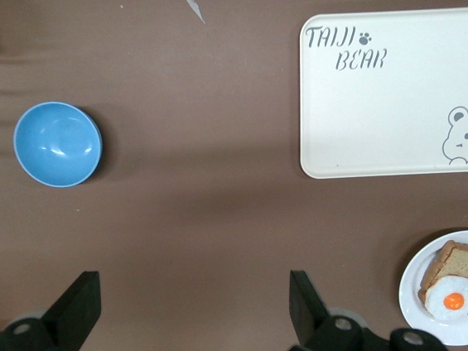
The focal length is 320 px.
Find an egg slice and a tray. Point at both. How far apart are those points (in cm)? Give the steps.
Egg slice: at (451, 297), depth ≈ 55.5 cm
Tray: at (389, 78), depth ≈ 52.3 cm
Difference across the image ≈ 39.6 cm
Depth difference = 55.5 − 52.3 = 3.2 cm
Distance = √(difference across the image² + depth difference²) = √(39.6² + 3.2²) = 39.7 cm
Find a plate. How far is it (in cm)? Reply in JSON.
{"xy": [459, 332], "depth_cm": 58.4}
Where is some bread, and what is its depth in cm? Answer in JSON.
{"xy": [457, 259], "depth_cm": 53.6}
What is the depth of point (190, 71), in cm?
52.3
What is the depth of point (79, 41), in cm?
51.5
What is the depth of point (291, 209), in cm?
56.2
